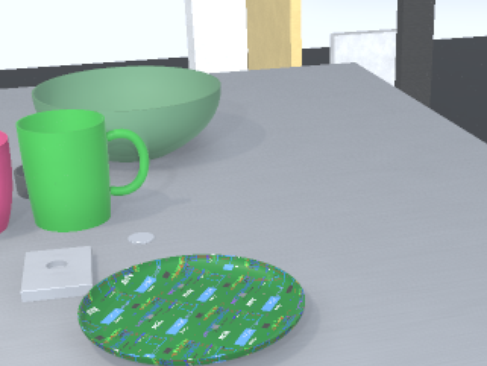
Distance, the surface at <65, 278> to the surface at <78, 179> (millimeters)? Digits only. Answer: 140
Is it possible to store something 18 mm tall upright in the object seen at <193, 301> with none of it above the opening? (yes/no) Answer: no
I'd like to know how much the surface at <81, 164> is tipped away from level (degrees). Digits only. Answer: 88
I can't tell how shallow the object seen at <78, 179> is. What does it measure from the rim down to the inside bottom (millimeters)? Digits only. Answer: 104
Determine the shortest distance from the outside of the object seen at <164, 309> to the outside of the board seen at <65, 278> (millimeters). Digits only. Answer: 13
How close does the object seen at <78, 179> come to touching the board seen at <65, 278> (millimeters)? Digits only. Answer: 63
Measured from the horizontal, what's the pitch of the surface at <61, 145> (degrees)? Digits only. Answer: 89
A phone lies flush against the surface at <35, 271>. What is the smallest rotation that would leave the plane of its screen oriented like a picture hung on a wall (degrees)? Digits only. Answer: 90
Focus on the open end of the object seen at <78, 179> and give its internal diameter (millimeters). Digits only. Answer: 84
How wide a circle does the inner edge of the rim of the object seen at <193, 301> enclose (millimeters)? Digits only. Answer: 183
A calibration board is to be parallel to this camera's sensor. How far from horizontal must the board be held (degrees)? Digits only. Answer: 70
